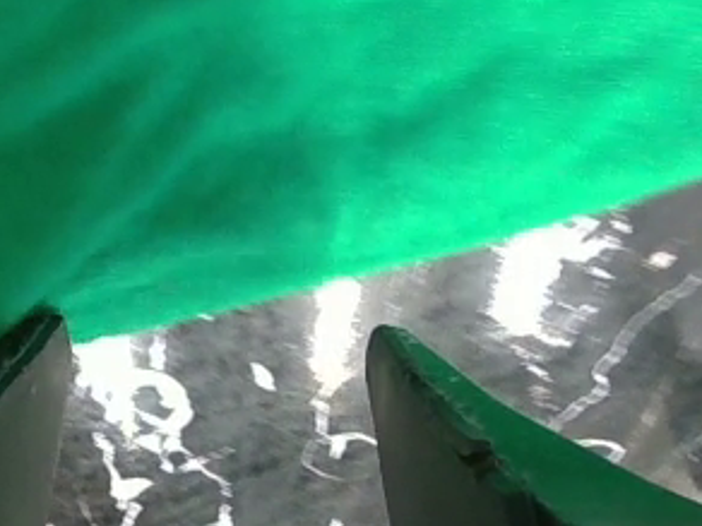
Which has the larger depth value, the spot at pixel (609, 296) or the spot at pixel (381, 419)?
Answer:
The spot at pixel (609, 296) is further away.
Along the camera's viewing axis, how much farther is the spot at pixel (585, 224) than the spot at pixel (482, 224)? Roughly is fine.
Answer:
3 cm more distance.
If I drew a straight line from the spot at pixel (296, 433) to the spot at pixel (585, 224), how long would it be? Roughly is fine.
Answer:
About 8 cm, straight-line.
